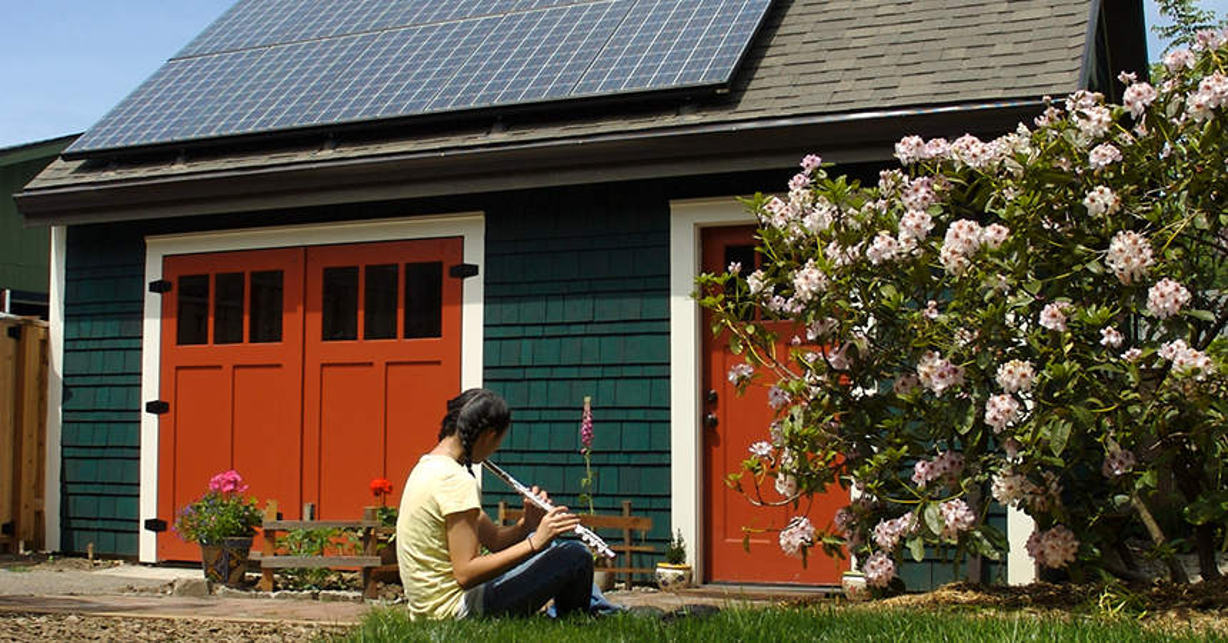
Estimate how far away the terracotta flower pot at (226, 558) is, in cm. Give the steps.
Edges: (199, 546), (252, 546)
Actual size ~ 29.3 cm
Size in the image = 252 - 199 = 53 px
Focal length ~ 1340 px
Distance = focal length * actual size / size in the image = 1340 * 29.3 / 53 = 740.8 cm
